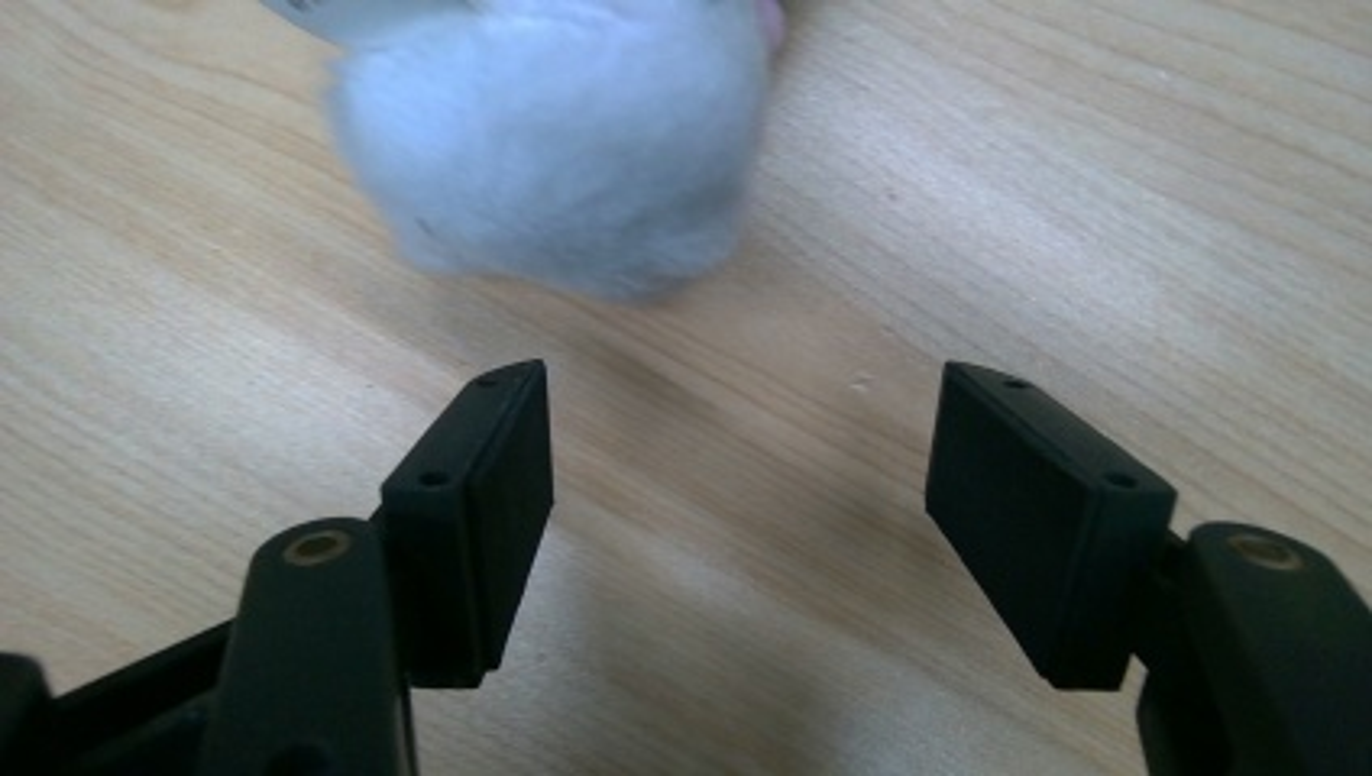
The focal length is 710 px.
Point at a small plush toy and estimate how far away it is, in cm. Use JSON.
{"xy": [545, 121], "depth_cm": 7.0}
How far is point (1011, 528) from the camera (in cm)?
7.9
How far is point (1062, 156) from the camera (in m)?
0.118
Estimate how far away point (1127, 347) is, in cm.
11.8
